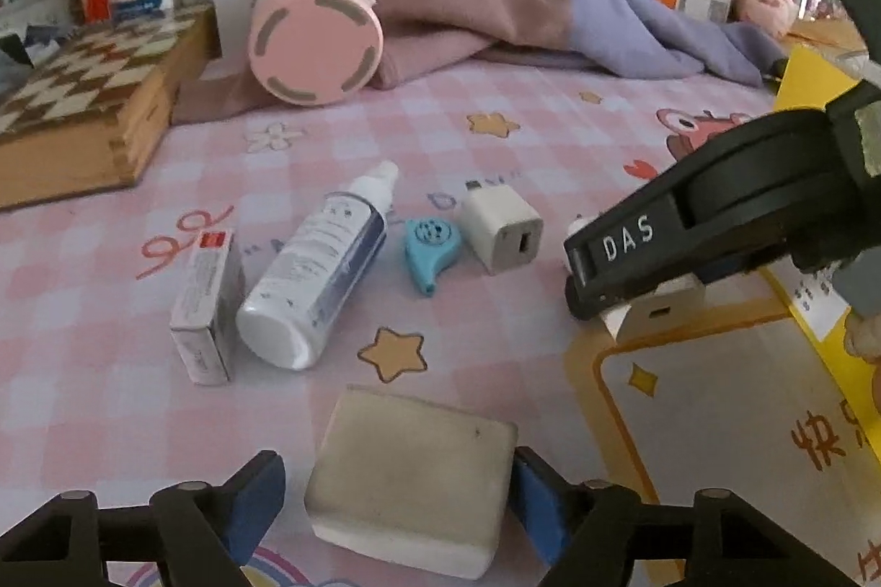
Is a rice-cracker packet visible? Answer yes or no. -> No
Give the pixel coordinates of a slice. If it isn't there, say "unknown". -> unknown
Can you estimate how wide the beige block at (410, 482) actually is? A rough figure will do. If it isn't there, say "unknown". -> Approximately 51 millimetres
